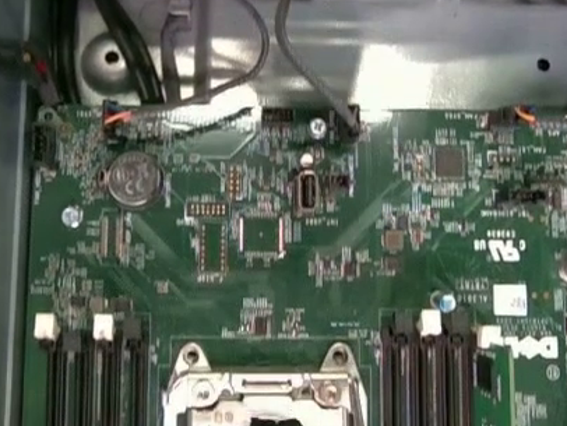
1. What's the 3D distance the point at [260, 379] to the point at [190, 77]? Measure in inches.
About 5.0 in, straight-line.
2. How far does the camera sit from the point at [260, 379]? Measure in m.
About 0.202 m from the camera.
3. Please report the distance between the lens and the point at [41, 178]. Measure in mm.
I'd say 208 mm.
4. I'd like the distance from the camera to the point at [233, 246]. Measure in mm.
Roughly 212 mm.
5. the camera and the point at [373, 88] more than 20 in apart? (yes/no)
No
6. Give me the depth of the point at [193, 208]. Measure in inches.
Around 8.3 in.
